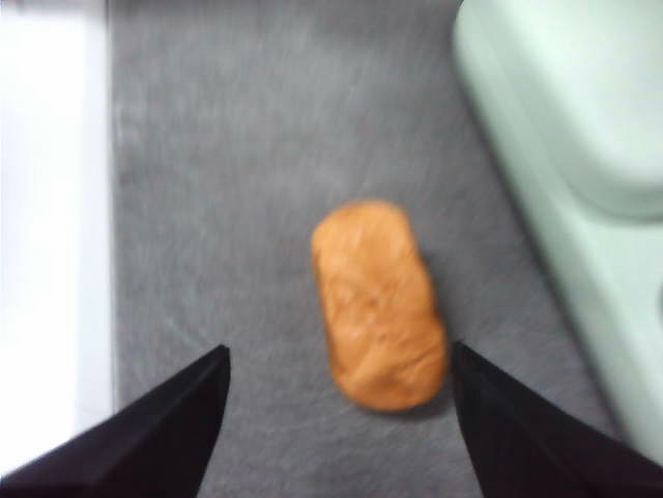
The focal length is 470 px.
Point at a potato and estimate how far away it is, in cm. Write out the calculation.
Location: (378, 303)
Opposite edges: (363, 200), (398, 410)
Span in the image = √((398 - 363)² + (410 - 200)²) = 213 px
True span ≈ 8.8 cm
Depth = focal length · true span / span in the image = 470 · 8.8 / 213 = 19.4 cm
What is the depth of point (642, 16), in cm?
21.7
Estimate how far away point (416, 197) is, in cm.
26.3
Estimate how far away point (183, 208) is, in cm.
25.1
